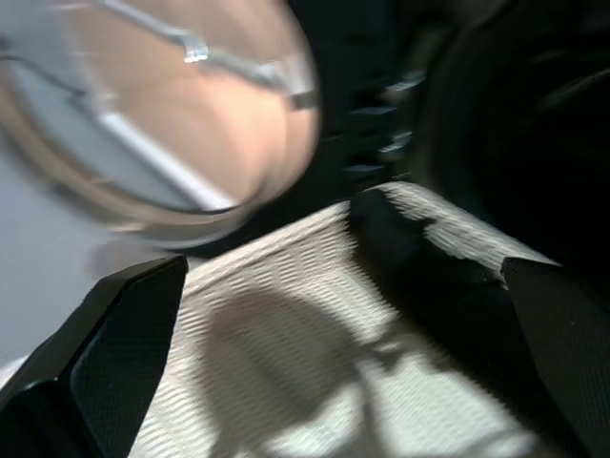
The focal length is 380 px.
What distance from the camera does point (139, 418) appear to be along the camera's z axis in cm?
8.1

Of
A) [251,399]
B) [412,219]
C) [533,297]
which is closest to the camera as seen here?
[533,297]

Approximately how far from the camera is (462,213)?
364 millimetres

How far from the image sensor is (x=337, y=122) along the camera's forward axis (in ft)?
1.071

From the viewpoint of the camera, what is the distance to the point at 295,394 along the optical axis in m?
0.262

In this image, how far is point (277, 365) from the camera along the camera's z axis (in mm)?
273

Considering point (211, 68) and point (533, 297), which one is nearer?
point (533, 297)

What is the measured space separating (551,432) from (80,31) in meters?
0.439

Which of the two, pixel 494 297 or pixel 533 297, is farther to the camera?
pixel 494 297

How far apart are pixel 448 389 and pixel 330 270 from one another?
0.130m

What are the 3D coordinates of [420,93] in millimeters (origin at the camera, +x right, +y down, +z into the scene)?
(103, -122, 322)

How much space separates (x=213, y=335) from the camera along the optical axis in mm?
274

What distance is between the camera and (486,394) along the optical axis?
0.902ft

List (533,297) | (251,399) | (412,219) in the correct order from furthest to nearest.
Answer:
(412,219), (251,399), (533,297)

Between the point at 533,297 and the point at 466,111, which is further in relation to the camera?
the point at 466,111

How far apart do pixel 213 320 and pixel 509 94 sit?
28.3 centimetres

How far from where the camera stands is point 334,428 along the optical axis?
25.1 centimetres

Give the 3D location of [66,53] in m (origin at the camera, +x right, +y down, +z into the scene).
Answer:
(-0.180, -0.136, 0.280)

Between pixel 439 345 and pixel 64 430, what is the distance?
0.936 feet

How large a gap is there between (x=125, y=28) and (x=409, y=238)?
277 mm

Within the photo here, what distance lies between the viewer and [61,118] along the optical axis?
310 millimetres

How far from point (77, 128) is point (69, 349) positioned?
0.311 metres

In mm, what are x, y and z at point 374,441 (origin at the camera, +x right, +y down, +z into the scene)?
(48, 140, 248)
